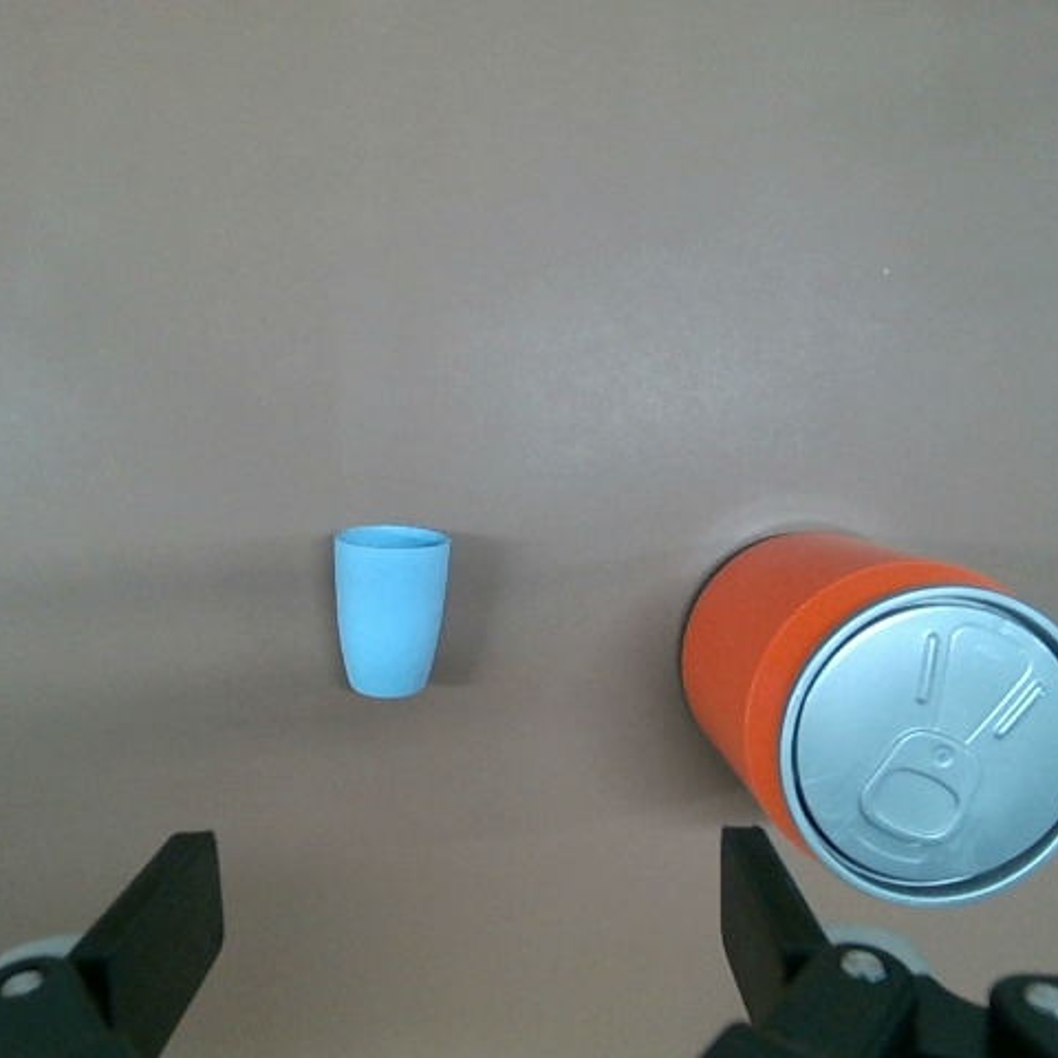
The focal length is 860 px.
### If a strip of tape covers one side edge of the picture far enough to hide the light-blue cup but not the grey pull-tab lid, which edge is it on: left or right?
Left

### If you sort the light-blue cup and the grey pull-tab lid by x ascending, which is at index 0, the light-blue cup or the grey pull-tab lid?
The light-blue cup

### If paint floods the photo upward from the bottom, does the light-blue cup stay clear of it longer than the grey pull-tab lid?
Yes

